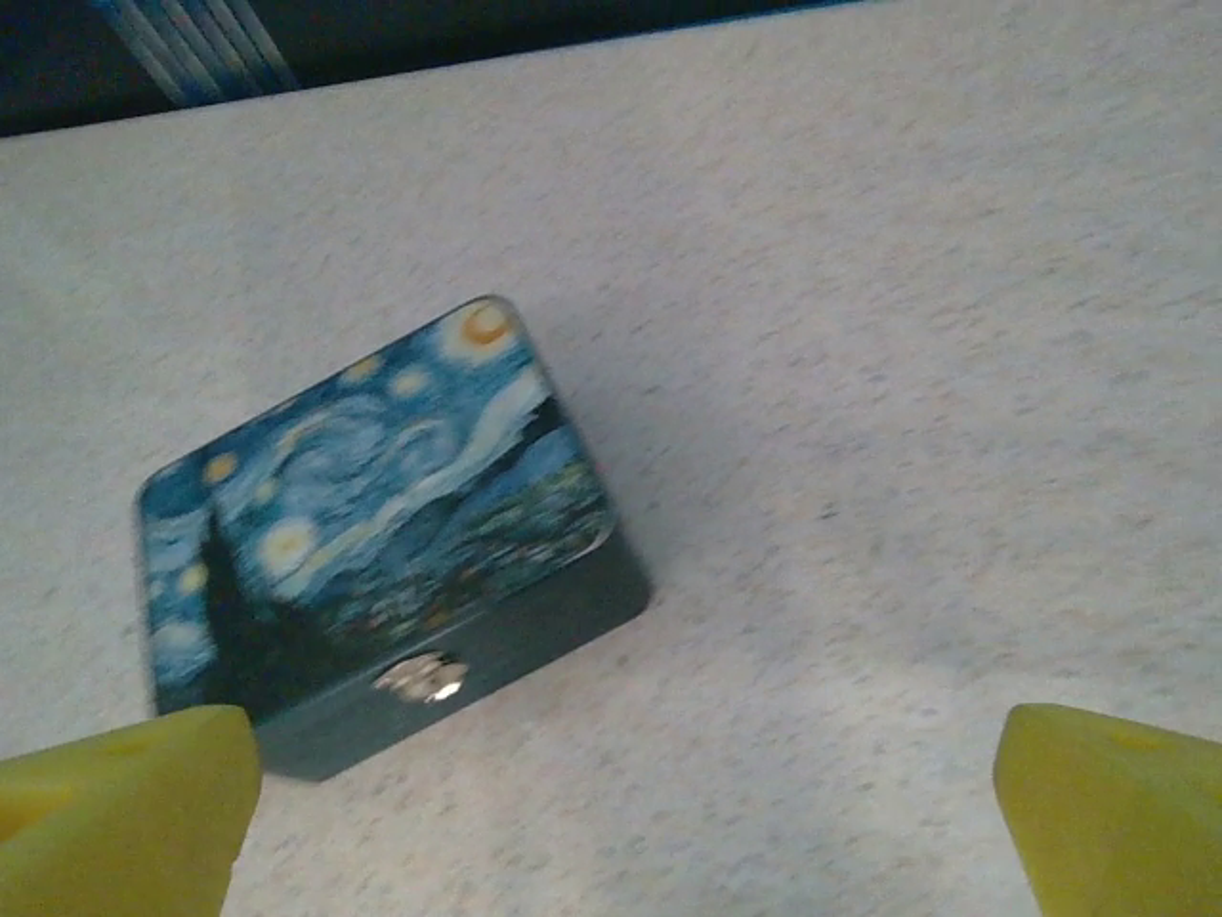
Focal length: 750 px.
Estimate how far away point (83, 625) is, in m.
0.377
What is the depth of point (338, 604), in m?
0.255
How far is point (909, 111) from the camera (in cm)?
40.3
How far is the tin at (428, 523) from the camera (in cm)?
26.6
